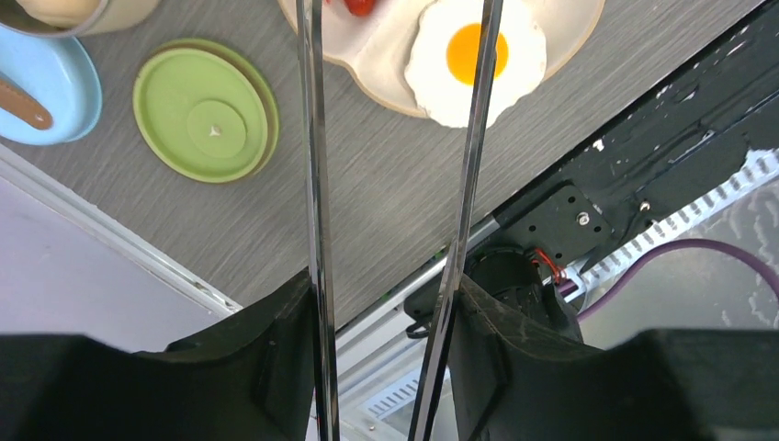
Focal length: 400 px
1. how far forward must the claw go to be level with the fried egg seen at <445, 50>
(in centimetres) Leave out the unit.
17.2
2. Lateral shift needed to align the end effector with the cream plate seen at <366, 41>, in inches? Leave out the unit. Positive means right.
-0.5
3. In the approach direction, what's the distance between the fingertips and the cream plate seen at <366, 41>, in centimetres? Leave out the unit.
17.2
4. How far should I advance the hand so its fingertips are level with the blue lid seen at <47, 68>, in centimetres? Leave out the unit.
18.7
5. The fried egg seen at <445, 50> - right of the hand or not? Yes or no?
yes
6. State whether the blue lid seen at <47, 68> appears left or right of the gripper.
left
